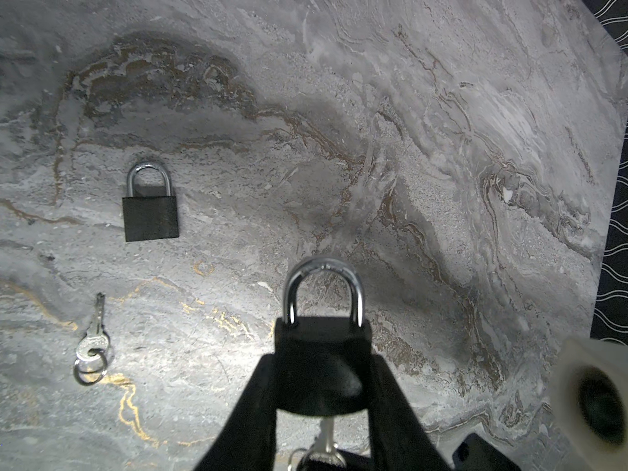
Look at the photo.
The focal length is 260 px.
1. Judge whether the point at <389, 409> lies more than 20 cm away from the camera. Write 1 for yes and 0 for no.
0
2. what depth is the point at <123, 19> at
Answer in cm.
around 17.5 cm
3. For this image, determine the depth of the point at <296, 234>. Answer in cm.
around 23.5 cm
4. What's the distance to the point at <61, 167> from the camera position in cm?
around 17.3 cm
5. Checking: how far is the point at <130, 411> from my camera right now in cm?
around 20.2 cm
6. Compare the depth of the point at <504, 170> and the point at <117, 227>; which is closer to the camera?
the point at <117, 227>
